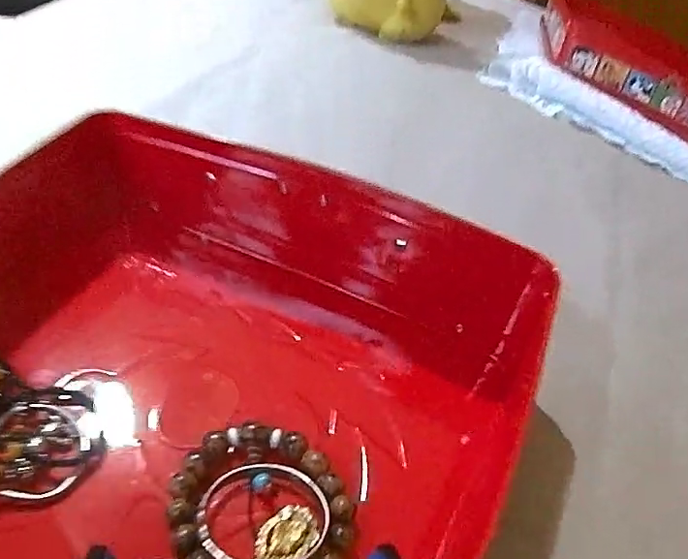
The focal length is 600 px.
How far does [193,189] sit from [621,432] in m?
0.252

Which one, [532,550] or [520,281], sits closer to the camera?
[532,550]

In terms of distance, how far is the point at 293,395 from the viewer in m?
0.256

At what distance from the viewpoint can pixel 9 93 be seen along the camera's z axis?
1.479 feet

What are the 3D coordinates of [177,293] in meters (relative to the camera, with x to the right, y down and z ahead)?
(-0.083, 0.006, 0.293)

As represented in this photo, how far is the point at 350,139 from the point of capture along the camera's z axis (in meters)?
0.433

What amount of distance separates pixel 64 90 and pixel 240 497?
40.1 cm

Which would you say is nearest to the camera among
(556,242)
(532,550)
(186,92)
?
(532,550)

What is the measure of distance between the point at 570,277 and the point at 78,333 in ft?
0.936

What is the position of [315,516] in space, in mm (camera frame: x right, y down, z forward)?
(-9, 87, 208)

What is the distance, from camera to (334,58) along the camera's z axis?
0.556 meters

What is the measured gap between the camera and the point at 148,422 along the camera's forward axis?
9.21 inches

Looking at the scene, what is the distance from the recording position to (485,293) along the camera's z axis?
10.35 inches

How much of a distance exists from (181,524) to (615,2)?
8.705ft

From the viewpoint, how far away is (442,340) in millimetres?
283

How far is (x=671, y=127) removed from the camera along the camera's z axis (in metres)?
0.569

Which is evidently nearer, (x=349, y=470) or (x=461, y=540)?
(x=461, y=540)
